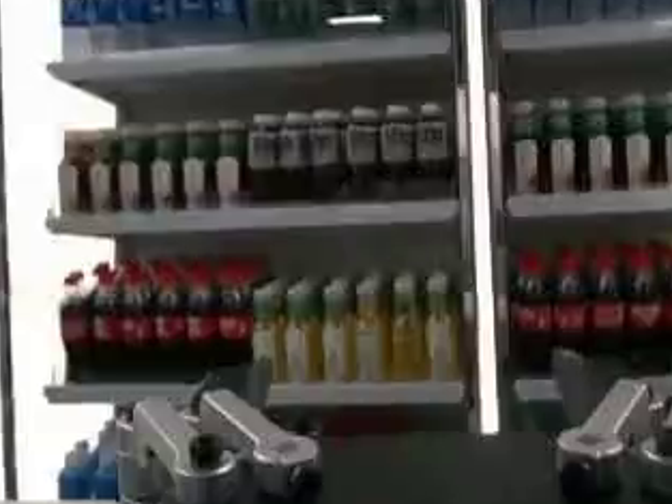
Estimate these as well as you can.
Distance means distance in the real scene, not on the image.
[INFO] measured distance pixel 602,93 to pixel 211,174: 0.90 m
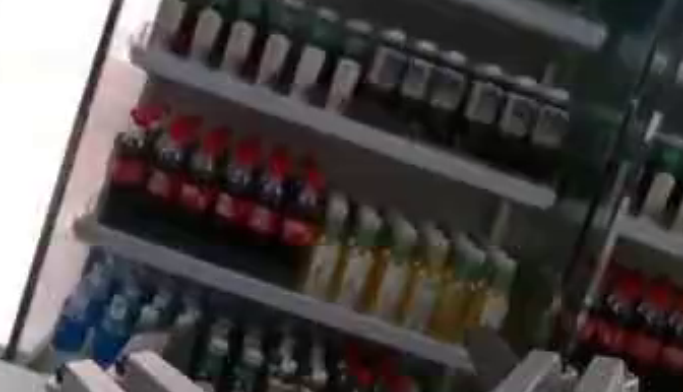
[INFO] measured distance pixel 598,226 to pixel 330,342: 0.63 m
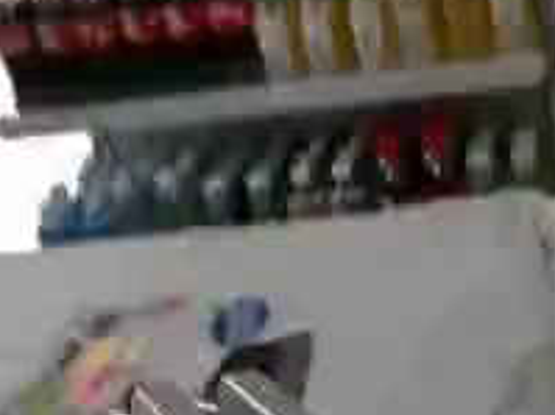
[INFO] measured distance pixel 436,399 to pixel 511,304: 0.08 m
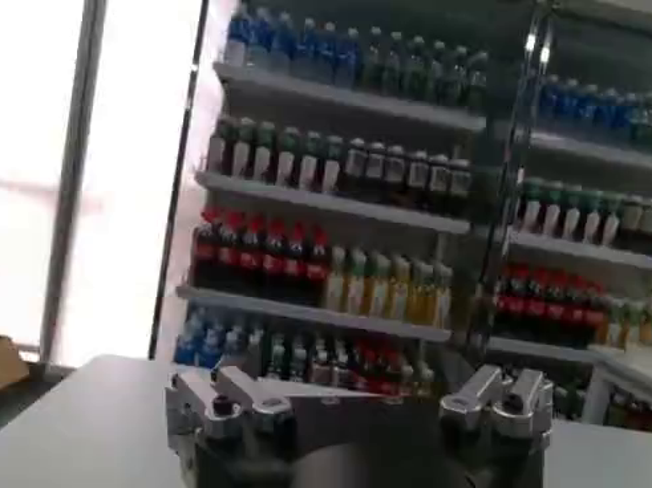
[INFO] measured distance pixel 140,35 to pixel 347,232: 1.24 m
